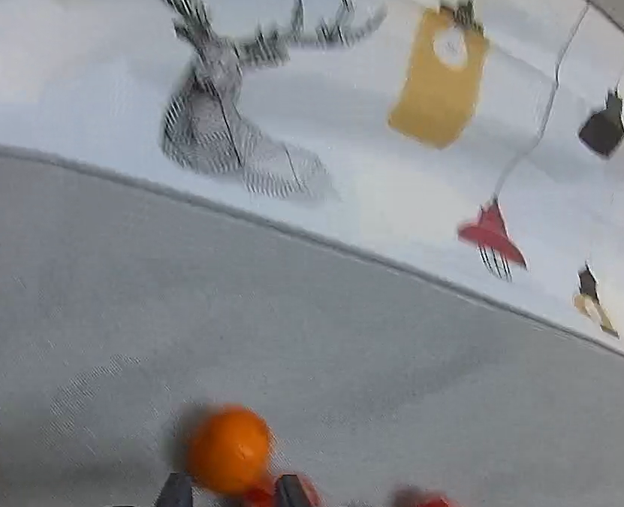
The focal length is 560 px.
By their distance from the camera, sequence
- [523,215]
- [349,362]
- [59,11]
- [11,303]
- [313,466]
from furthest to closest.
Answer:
[523,215], [59,11], [349,362], [313,466], [11,303]

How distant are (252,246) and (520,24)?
29.7 centimetres

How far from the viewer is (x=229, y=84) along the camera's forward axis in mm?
375

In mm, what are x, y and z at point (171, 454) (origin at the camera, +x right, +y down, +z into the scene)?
(-59, 85, 223)

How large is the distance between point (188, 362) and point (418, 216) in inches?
9.31

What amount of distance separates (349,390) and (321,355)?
0.02 metres

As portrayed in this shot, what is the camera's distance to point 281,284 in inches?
12.63

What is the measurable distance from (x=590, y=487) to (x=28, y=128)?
44.8 cm

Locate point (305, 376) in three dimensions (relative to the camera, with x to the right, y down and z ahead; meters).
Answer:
(-0.003, 0.064, 0.288)

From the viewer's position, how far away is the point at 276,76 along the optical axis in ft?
1.27

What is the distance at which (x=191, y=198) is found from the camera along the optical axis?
33.0 cm

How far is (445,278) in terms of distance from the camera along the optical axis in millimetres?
406

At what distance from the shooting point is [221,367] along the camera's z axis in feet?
0.87

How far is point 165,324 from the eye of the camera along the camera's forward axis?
26.5cm

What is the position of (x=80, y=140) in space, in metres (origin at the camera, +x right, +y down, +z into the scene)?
(-0.136, -0.072, 0.315)

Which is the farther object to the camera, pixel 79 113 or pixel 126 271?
pixel 79 113

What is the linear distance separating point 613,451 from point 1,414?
431 millimetres

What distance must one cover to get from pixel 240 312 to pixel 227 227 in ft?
0.19

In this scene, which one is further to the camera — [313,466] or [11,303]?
[313,466]

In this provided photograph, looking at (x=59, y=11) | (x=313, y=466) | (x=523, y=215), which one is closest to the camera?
(x=313, y=466)

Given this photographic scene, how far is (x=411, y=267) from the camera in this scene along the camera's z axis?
0.39 m

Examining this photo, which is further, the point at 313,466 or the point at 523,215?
the point at 523,215

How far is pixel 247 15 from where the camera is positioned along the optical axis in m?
0.38
